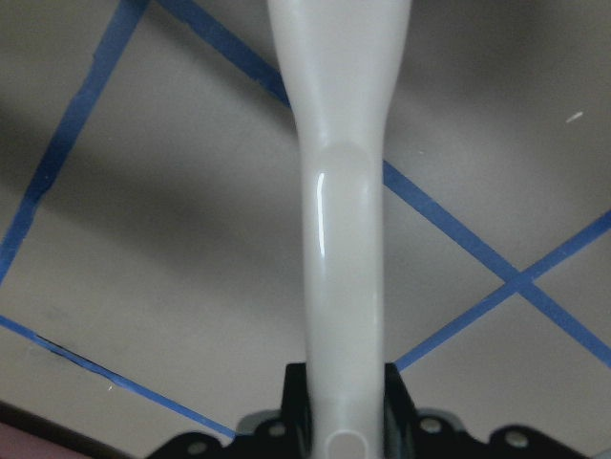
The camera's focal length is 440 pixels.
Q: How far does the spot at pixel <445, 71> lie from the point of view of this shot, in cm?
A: 18.9 centimeters
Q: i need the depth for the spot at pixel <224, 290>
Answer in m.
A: 0.263 meters
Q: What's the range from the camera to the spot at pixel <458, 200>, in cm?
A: 22.3 centimeters
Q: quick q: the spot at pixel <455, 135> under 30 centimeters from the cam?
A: yes
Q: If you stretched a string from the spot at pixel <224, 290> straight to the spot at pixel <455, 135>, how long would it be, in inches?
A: 6.0 inches
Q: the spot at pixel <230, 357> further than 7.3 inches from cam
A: yes
